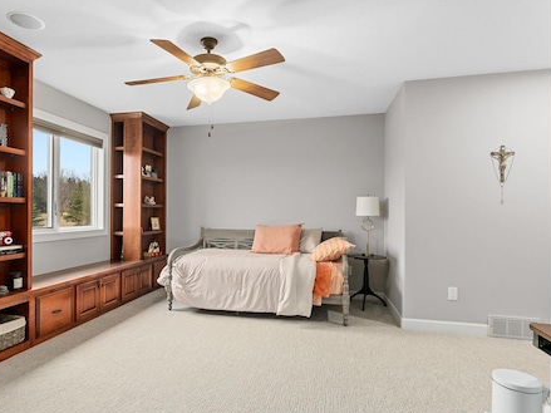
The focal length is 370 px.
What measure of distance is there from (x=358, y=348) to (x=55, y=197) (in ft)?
11.9

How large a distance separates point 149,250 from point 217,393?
339 centimetres

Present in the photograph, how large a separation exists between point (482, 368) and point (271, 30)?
3011 mm

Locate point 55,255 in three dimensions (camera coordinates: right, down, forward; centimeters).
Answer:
(-252, 56, 390)

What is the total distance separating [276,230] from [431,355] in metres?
2.59

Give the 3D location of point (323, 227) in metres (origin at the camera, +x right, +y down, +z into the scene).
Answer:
(0.68, 0.33, 5.62)

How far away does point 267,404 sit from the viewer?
2.22 metres

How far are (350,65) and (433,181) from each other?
1.43 metres

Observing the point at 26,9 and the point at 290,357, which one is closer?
the point at 26,9

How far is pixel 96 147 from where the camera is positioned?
472 centimetres

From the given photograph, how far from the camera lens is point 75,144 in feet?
14.4

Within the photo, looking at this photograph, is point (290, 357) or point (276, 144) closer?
point (290, 357)

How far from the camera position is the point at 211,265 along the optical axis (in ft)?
13.8

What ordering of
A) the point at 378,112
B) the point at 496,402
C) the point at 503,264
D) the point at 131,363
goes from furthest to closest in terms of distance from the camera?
the point at 378,112, the point at 503,264, the point at 131,363, the point at 496,402

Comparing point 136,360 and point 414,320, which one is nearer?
point 136,360

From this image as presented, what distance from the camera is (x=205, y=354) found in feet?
9.77

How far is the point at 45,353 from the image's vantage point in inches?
109

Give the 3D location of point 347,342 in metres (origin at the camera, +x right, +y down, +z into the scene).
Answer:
(0.65, 1.26, 3.48)

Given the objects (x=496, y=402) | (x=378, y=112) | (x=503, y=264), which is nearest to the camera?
(x=496, y=402)

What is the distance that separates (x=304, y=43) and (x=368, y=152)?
275 cm

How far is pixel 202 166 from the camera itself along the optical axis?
593 centimetres

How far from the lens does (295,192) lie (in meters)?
5.70

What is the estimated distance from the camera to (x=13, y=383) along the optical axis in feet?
7.32
